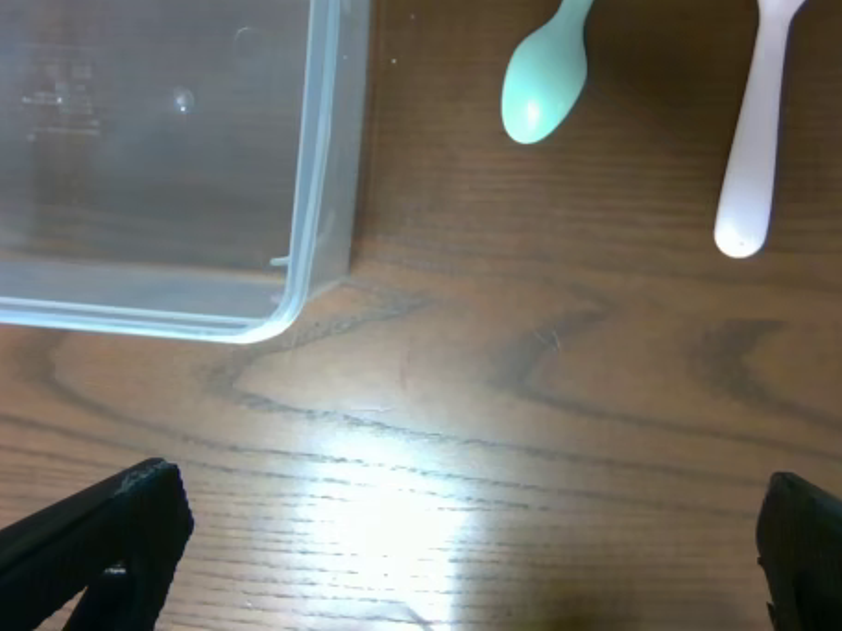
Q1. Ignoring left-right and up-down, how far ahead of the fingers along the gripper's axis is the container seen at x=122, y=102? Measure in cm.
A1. about 22.0 cm

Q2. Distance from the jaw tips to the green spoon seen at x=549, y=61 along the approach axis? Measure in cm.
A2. about 20.2 cm

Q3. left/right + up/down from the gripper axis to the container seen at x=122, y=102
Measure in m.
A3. left 0.162 m, then up 0.038 m

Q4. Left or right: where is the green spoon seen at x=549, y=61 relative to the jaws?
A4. right

